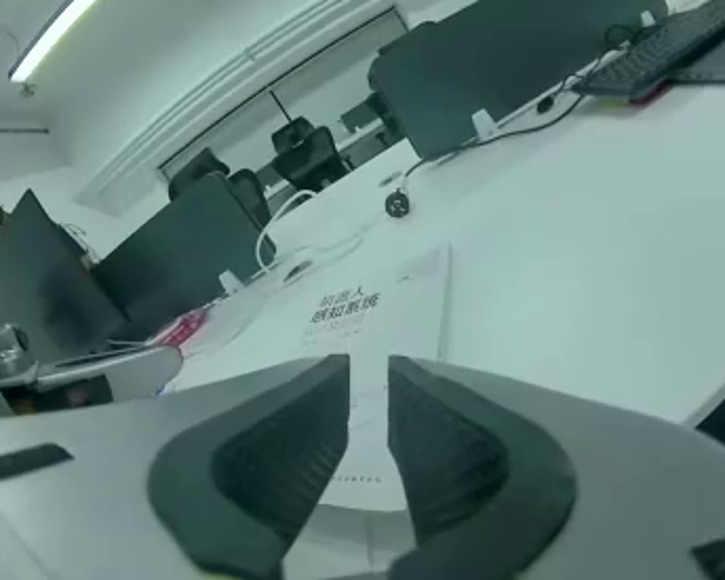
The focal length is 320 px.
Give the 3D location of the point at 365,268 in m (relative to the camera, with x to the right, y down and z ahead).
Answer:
(0.004, -0.029, 0.449)

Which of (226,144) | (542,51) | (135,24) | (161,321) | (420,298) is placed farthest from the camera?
(226,144)

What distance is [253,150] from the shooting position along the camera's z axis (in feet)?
11.289

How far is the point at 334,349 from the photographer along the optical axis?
321 mm

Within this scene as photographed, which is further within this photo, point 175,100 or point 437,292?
point 175,100

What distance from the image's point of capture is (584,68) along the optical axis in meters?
0.495

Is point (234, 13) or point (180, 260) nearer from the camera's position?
point (180, 260)

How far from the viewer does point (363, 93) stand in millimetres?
3191

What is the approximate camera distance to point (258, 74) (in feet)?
9.025

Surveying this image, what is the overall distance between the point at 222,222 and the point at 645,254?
68.6 cm

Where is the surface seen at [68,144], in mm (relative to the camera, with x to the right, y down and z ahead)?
(-3558, -1478, 2737)

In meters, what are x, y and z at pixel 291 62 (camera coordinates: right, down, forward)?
(-0.805, -2.452, 2.862)

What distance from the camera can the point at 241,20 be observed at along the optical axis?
2.213m

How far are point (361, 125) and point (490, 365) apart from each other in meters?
3.347

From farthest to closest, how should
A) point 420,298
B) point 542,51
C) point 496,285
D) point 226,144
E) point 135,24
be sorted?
point 226,144 > point 135,24 > point 542,51 > point 420,298 > point 496,285

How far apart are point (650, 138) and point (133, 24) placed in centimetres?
401.4

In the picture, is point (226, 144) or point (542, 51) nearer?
point (542, 51)

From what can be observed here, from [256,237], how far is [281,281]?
0.420ft

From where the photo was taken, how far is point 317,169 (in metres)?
2.341

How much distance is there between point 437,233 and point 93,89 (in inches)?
163.77

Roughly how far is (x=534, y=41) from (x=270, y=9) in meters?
2.995

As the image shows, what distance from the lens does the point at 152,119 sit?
2.625 m

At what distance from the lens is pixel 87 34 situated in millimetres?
2002
